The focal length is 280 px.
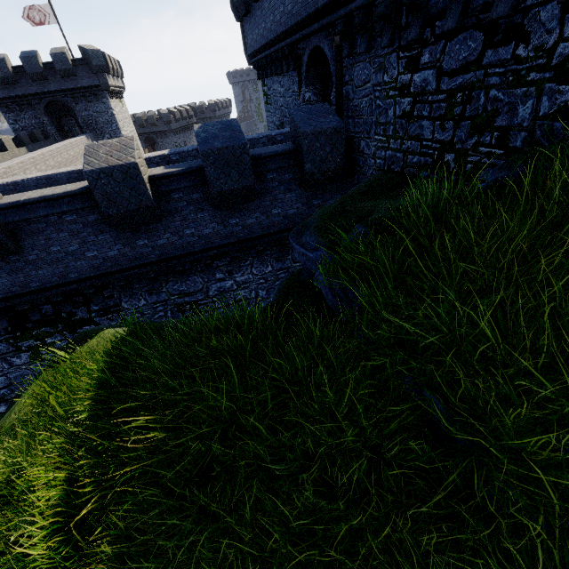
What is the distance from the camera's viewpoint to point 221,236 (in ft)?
32.1

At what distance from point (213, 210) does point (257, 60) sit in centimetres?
1234

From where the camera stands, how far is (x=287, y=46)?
11.7 m

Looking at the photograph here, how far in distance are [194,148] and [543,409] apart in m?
12.9

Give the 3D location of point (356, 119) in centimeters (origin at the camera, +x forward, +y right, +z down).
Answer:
(887, 226, -514)

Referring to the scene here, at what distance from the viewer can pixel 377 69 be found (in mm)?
7371

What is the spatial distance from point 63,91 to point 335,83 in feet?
106

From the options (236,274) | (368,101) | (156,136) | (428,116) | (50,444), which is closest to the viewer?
(50,444)

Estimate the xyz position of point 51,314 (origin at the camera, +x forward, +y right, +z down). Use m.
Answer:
(10.02, -8.22, 1.05)

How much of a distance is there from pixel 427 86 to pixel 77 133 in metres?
44.6

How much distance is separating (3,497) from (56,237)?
272 inches

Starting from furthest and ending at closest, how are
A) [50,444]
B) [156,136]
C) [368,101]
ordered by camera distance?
1. [156,136]
2. [368,101]
3. [50,444]

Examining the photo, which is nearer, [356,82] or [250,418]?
[250,418]

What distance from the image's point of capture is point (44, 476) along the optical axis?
138 inches

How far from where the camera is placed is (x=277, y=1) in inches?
435

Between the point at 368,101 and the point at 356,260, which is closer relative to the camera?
the point at 356,260

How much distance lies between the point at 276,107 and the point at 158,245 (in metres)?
11.8

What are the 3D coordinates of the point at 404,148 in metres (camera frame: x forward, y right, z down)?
(7.21, 3.03, -3.43)

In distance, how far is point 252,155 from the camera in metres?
8.77

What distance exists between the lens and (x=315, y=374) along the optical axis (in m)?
3.34

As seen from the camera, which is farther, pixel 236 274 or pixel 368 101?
pixel 236 274

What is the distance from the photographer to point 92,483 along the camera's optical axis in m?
3.33

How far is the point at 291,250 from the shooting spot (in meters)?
11.5
